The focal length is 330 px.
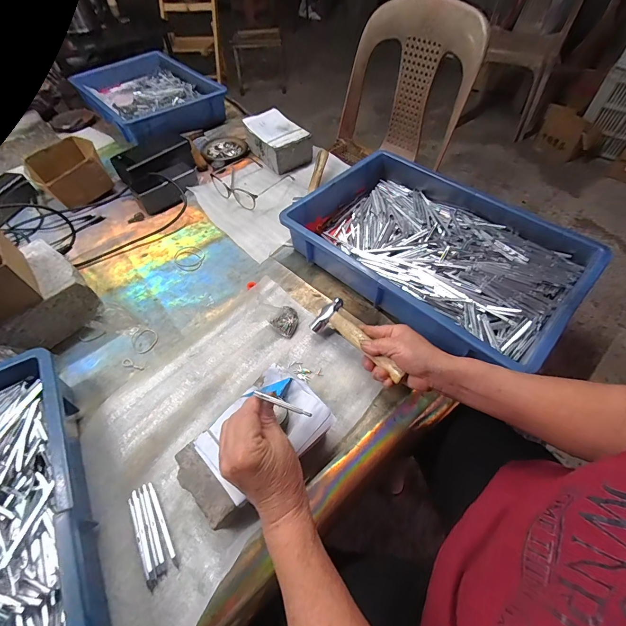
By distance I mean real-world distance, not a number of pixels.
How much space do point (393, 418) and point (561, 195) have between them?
1443 millimetres

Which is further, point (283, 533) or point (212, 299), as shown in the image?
point (212, 299)

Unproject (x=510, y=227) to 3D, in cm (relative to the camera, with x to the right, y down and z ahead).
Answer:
(32.7, -14.2, 54.1)

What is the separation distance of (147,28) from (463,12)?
5.798 ft

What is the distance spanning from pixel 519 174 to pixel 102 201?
1.651m

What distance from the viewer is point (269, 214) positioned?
653 mm

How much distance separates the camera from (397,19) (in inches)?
30.71

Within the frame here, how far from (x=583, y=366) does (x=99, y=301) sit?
125.4 cm

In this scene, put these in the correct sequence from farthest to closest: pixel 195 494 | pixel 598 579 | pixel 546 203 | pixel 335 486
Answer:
pixel 546 203, pixel 335 486, pixel 195 494, pixel 598 579

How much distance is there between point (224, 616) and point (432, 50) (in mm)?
1130

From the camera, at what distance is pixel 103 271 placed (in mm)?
576

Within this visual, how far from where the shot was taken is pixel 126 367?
0.469 metres

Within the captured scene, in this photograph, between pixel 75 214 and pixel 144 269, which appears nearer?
pixel 144 269

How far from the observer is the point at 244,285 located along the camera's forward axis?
55.5cm

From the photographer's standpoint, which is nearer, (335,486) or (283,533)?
(283,533)

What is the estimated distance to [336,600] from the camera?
0.250 metres

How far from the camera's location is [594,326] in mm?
1025

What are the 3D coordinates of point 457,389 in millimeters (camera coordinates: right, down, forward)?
(162, 87, 368)

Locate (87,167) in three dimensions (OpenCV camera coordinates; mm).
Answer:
(-441, -284, 640)

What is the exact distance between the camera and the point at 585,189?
53.19 inches

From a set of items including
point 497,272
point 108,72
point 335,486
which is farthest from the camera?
point 108,72

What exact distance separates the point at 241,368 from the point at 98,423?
7.19 inches

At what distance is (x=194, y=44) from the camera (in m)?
1.857
